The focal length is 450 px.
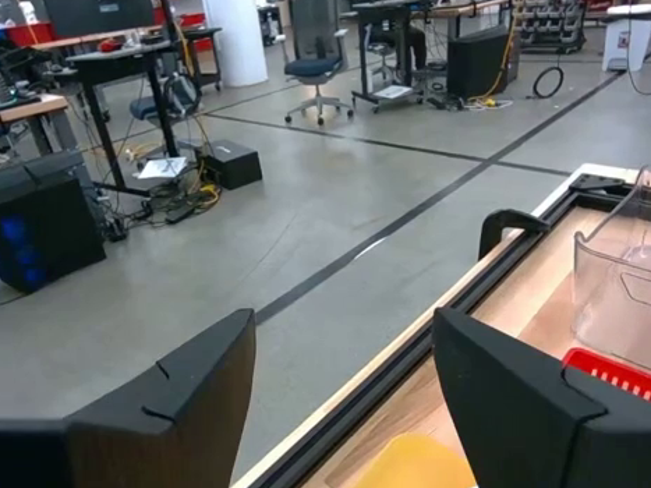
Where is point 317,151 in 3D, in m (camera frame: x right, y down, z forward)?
(-0.073, -0.739, 3.608)

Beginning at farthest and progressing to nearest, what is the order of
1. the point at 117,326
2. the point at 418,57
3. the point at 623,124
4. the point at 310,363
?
the point at 418,57 > the point at 623,124 > the point at 117,326 > the point at 310,363

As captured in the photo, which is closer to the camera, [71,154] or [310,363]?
[310,363]

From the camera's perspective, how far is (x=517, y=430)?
0.073 metres

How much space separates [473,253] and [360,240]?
0.553 metres

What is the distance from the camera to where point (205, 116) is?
4912mm

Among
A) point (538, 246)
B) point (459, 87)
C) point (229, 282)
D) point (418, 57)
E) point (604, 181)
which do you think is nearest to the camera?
point (538, 246)

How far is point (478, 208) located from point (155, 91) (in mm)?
2245

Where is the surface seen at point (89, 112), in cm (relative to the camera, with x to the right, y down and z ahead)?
(-156.4, -87.3, 291.0)

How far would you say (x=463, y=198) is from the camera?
8.673 feet

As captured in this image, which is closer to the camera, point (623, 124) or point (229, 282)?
point (229, 282)

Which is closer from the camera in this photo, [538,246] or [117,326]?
[538,246]

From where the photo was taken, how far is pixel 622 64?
4772mm

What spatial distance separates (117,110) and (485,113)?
341.9cm

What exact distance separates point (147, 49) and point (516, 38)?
373.2cm

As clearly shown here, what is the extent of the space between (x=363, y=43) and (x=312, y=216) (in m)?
2.502

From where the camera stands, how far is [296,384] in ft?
5.024

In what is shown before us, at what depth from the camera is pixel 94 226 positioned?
231.9 centimetres

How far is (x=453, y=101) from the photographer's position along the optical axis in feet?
14.095

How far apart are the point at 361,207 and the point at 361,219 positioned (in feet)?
0.485

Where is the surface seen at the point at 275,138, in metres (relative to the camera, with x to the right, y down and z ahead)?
(-0.448, -0.926, 3.966)

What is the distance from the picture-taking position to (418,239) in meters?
2.294

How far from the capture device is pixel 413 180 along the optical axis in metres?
2.938
